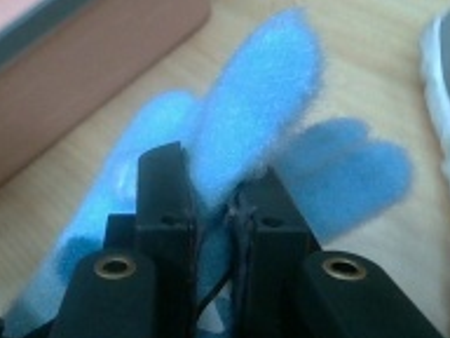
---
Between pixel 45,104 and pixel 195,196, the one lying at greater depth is pixel 45,104.
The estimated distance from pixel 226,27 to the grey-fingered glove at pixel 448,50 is 13.3 cm.
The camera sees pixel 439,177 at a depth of 25.3 cm.
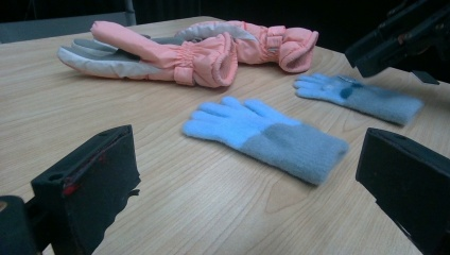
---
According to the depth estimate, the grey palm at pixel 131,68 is 26.8 cm from the camera.
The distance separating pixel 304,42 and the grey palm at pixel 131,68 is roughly 22.2 cm.
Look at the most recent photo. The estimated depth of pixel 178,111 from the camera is 23.5 cm.
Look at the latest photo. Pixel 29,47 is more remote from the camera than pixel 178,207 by 21.6 cm.
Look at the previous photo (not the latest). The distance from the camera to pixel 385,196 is 13.6 cm.
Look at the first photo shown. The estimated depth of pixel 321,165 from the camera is 13.9 cm.
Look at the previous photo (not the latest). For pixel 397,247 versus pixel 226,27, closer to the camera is pixel 397,247.
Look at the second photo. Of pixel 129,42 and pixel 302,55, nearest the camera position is pixel 129,42.
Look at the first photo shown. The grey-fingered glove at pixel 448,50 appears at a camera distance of 25.5 cm.
